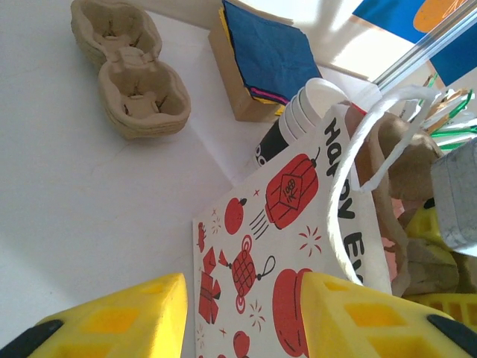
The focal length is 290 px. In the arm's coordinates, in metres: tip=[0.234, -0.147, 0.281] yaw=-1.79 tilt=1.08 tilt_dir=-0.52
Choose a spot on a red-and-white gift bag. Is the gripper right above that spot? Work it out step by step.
Red-and-white gift bag: at (270, 231)
Going straight down, the gripper lands at: (116, 336)
Error right in the image: about 0.079 m
Error up in the image: about 0.068 m
Image right, in the arm's axes = (cos(yaw), sin(yaw)) = (cos(-1.79), sin(-1.79)) = (-0.217, -0.976)
Image up, in the arm's axes = (-sin(yaw), cos(yaw)) = (0.976, -0.217)
Move = error right * image right + error up * image up = 0.079 * (-0.217, -0.976) + 0.068 * (0.976, -0.217) = (0.049, -0.092) m
New position = tip + move = (0.234, -0.147) + (0.049, -0.092) = (0.283, -0.239) m
Length of the move = sqrt(0.049^2 + (-0.092)^2) = 0.104 m
Lined up (within 0.02 m)? 0.104 >= 0.02, so no
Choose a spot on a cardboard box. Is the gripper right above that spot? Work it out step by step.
Cardboard box: at (247, 108)
Going straight down, the gripper lands at: (116, 336)
Error right in the image: about 0.132 m
Error up in the image: about 0.337 m
Image right, in the arm's axes = (cos(yaw), sin(yaw)) = (cos(-1.79), sin(-1.79)) = (-0.217, -0.976)
Image up, in the arm's axes = (-sin(yaw), cos(yaw)) = (0.976, -0.217)
Move = error right * image right + error up * image up = 0.132 * (-0.217, -0.976) + 0.337 * (0.976, -0.217) = (0.300, -0.202) m
New position = tip + move = (0.234, -0.147) + (0.300, -0.202) = (0.534, -0.349) m
Length of the move = sqrt(0.300^2 + (-0.202)^2) = 0.362 m
Lined up (within 0.02 m)? 0.362 >= 0.02, so no
